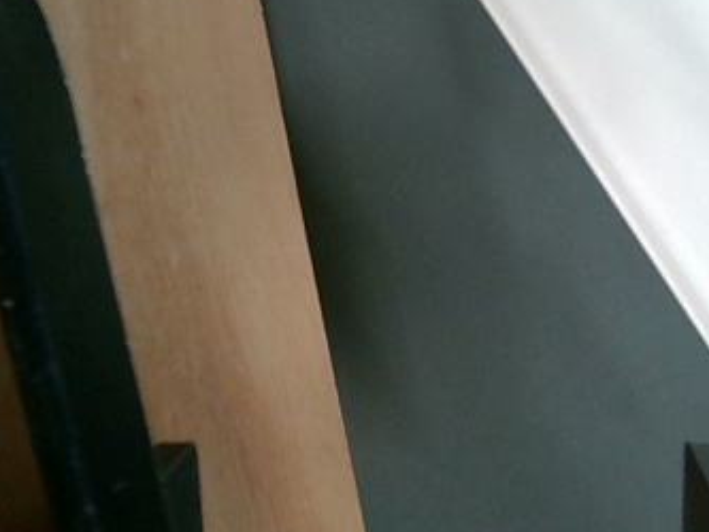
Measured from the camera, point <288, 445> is 22 cm away.
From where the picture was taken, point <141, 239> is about 18 cm away.
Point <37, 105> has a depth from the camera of 11 cm.
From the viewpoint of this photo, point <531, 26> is 33 cm away.
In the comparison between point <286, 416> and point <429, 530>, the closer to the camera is point <286, 416>.
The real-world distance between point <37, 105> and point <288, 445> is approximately 13 cm.
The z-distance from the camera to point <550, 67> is 33 cm.
